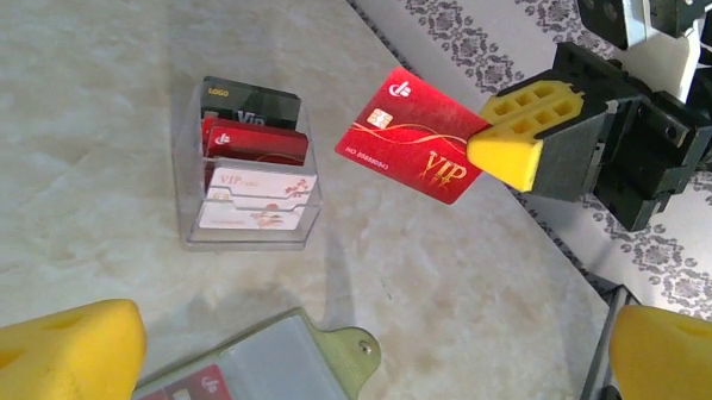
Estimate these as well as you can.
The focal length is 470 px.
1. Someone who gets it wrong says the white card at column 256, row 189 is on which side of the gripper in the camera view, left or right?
right
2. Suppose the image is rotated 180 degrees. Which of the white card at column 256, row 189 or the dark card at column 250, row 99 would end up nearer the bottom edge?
the dark card
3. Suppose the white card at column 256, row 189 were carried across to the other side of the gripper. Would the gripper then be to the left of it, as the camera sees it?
yes
